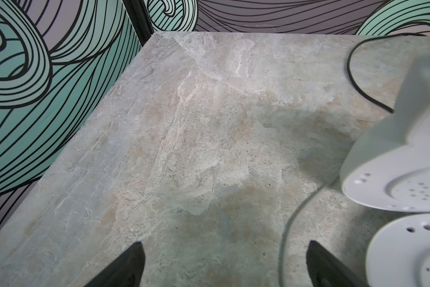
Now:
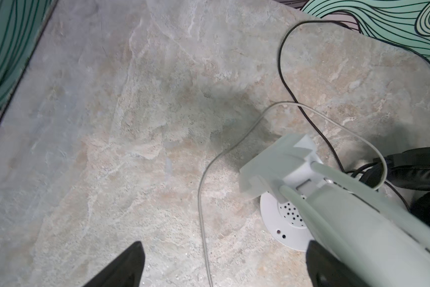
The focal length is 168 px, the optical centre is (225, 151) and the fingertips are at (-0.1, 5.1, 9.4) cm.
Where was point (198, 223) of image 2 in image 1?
out of view
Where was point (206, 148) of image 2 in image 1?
[279, 193]
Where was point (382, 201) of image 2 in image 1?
out of view
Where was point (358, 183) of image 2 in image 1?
out of view
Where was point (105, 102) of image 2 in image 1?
[147, 147]
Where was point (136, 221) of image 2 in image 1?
out of view
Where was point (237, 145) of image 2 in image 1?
[330, 186]
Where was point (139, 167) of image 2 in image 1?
[182, 228]
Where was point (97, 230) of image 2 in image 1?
out of view
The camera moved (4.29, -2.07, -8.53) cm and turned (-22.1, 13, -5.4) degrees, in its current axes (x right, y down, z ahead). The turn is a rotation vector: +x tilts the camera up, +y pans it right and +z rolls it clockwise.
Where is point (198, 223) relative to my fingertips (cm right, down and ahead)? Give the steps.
Same point in image 1: out of view, so can't triangulate
Depth: about 24.0 cm
Right of the camera: about -3.8 cm
Down from the camera: about 9.5 cm
From the fingertips = (right, down, depth) - fingertips = (-3.8, 9.5, 24.0) - (-0.1, 5.1, 9.4) = (-3.7, 4.4, 14.6) cm
Would closing now pinch that exact spot? no
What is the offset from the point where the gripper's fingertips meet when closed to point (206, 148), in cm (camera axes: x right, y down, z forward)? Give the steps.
Same point in image 1: (279, 193)
Lens distortion: small
Corrected for the turn = (279, 193) rotated by (22.1, -13, 5.4) degrees = (237, 129)
Parallax in x = 237 - 206 = 31 px
Pixels from centre = 237 - 225 = 12 px
Depth = (focal length * move right - pixels from centre * move ahead) / parallax = (168 * 4.29 - 12 * (-8.53)) / 31 = (720.72 - (-102.36)) / 31 = 823.08 / 31 = 26.6 cm
Right of the camera = (x - centre x) * depth / focal length = (206 - 225) * 26.6 / 168 = -3.0 cm
Down from the camera = (y - centre y) * depth / focal length = (148 - 151) * 26.6 / 168 = -0.5 cm
From the fingertips = (right, down, depth) - fingertips = (-3.0, -0.5, 26.6) - (-0.1, 5.1, 9.4) = (-2.9, -5.6, 17.2) cm
Would closing now pinch that exact spot? no
